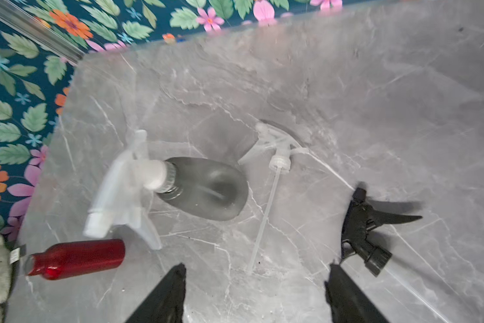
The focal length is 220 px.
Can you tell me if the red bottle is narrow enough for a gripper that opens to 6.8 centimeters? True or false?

True

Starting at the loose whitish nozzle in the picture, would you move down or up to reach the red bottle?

Down

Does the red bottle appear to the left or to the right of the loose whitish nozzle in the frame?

Left

